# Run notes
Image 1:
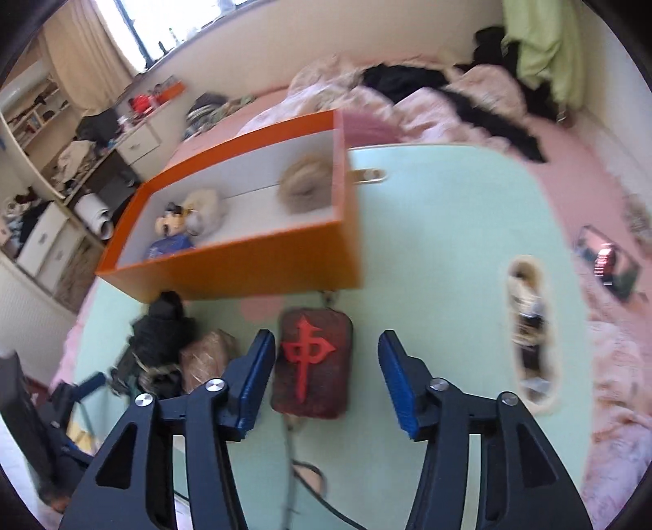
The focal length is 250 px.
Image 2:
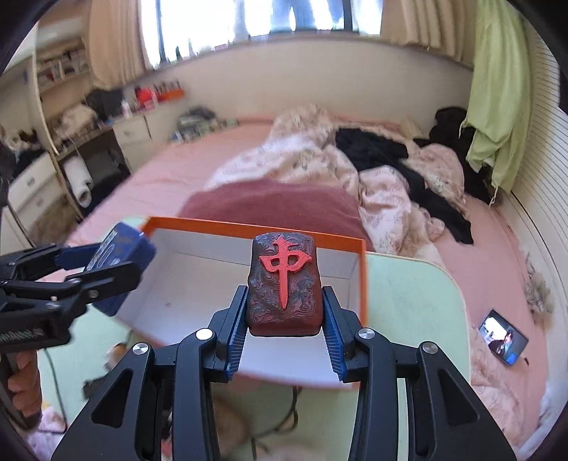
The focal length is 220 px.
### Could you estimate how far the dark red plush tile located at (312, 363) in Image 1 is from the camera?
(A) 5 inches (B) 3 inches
A

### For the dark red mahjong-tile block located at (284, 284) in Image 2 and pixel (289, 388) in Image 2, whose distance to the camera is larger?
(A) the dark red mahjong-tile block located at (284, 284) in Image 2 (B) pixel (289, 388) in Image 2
B

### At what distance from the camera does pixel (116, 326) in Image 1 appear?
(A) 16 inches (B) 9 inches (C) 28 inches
B

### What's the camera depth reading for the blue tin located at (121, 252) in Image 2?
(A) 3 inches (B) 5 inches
B

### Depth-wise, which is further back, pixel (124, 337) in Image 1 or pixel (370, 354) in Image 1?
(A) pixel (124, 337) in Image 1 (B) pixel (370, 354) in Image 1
A

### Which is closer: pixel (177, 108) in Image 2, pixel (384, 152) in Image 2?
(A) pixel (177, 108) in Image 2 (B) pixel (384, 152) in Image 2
B

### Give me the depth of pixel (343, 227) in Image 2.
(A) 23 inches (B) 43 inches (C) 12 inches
C

